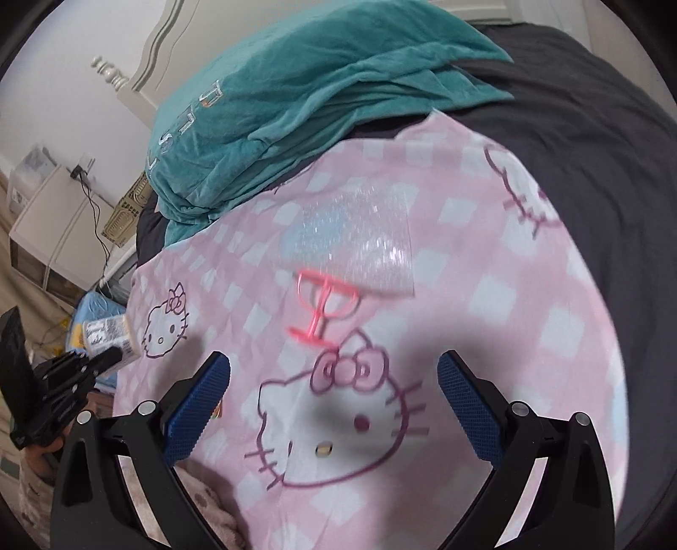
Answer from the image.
[request] Give the pixel coordinates of a pink plastic stand.
[reply] (324, 307)
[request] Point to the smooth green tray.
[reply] no smooth green tray in this image
[request] Quick one: depth of the surface at (394, 127)? In cm, please. Number only.
[reply] 34.2
